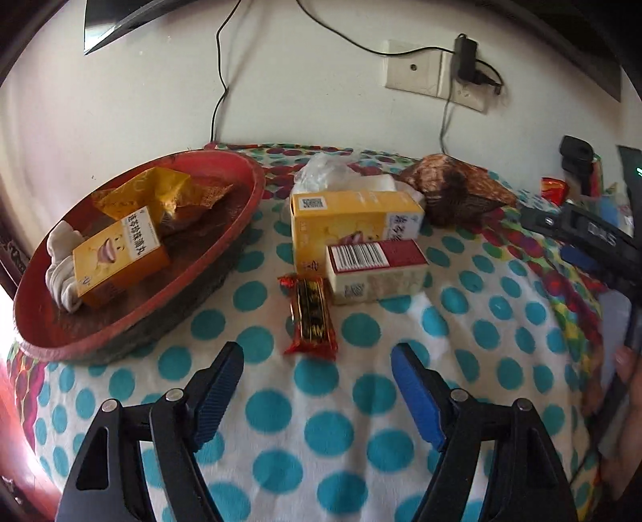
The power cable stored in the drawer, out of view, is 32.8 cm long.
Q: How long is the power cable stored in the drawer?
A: The power cable in the drawer is 32.8 cm long.
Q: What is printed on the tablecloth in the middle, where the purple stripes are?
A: The middle of the tablecloth has teal dots on white, not purple stripes.
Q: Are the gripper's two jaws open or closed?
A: Open
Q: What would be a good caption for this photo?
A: A two-jawed gripper reaches over a table with small boxes, wrappers and a round tray on a patterned cloth.
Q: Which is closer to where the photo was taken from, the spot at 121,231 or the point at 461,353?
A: point at 461,353
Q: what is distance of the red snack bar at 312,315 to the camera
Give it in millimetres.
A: 135
